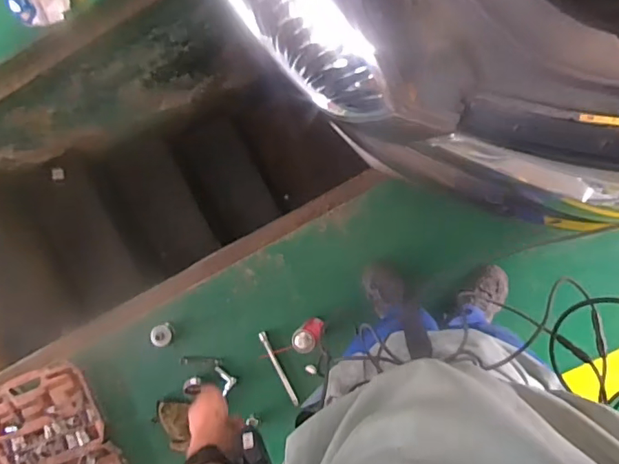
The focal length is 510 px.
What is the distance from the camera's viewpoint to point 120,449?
1.631 meters

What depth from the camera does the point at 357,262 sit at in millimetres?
1501

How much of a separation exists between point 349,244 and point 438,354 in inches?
36.08

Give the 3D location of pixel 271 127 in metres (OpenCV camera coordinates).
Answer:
(-0.184, -0.523, 2.601)

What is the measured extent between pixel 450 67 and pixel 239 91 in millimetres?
1861

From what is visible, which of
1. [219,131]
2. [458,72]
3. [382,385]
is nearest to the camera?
[382,385]

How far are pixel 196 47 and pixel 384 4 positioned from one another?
150.5 centimetres

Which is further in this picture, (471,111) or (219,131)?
(219,131)

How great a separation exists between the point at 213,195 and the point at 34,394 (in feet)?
4.041

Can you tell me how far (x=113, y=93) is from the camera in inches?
79.54

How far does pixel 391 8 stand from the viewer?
0.745 meters

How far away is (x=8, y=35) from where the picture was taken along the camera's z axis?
5.979 ft

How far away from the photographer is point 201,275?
1.580m

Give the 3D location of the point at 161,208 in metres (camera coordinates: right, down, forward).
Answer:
(-0.680, -0.108, 2.431)

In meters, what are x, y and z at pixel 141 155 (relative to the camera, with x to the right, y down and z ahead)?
(-0.736, -0.334, 2.330)

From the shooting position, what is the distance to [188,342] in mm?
1587

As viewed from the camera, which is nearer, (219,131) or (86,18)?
(86,18)

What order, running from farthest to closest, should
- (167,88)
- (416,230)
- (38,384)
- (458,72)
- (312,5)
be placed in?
(167,88), (38,384), (416,230), (312,5), (458,72)

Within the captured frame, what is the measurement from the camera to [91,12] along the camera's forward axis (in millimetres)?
1698

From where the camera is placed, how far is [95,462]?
63.82 inches

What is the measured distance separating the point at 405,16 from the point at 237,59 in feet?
5.646

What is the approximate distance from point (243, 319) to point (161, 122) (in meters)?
1.129

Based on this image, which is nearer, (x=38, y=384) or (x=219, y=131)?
(x=38, y=384)
